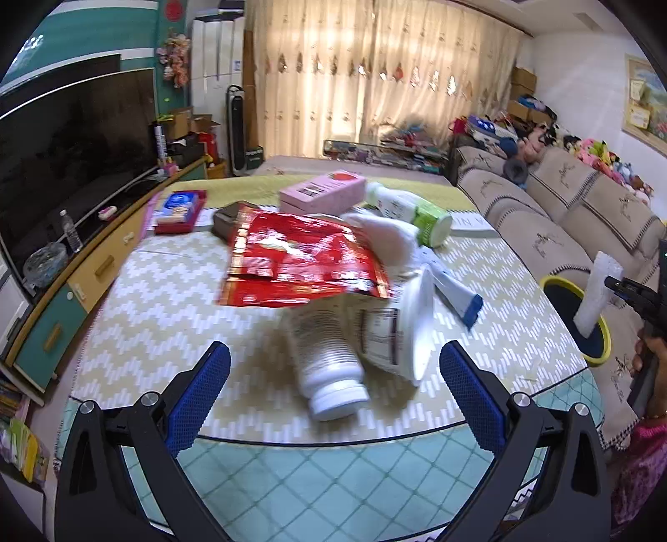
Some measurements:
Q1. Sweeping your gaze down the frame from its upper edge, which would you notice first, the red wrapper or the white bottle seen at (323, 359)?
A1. The red wrapper

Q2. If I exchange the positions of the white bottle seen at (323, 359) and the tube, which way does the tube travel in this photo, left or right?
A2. Left

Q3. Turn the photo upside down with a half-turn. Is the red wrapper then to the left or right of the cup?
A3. Right

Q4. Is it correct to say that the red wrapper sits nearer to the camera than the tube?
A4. Yes

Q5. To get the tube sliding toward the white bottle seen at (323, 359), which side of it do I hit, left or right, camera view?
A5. Right

